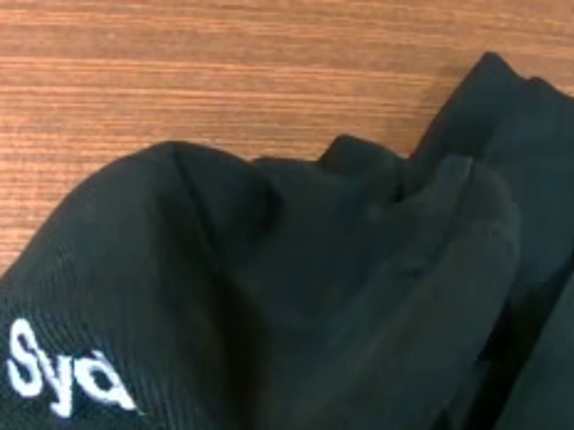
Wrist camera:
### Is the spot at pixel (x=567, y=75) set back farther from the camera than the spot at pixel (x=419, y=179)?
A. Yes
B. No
A

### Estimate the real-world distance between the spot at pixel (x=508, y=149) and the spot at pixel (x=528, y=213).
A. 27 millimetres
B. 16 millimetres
A

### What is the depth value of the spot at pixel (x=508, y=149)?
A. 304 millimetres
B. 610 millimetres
A

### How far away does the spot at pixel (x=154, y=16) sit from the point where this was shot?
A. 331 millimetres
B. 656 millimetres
A

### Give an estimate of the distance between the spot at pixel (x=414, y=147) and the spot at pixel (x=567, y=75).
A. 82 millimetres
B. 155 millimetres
A

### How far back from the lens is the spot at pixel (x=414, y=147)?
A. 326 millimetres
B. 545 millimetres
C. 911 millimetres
A

